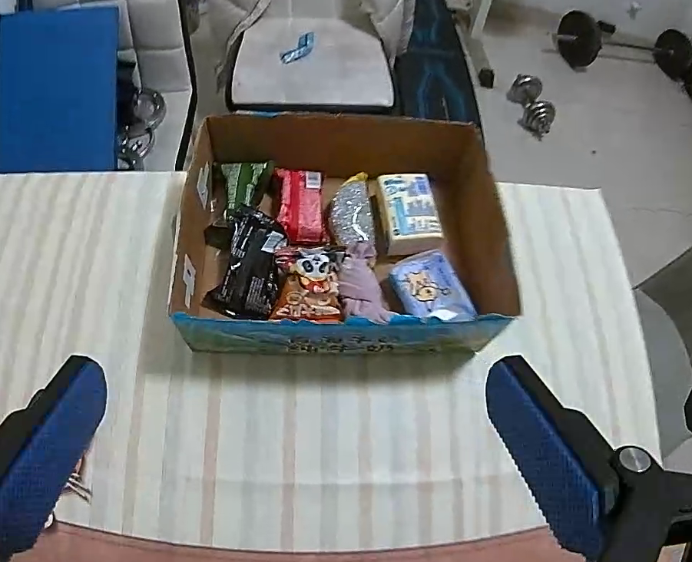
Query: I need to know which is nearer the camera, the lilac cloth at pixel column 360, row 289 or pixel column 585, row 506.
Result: Pixel column 585, row 506.
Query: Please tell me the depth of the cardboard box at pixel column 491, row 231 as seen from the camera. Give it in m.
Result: 0.509 meters.
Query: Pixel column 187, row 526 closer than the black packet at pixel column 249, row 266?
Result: Yes.
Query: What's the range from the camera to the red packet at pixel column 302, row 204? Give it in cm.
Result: 56.1 centimeters.
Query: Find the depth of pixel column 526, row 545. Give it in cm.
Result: 44.7 centimeters.
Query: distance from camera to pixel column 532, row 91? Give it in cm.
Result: 171.5 centimeters.
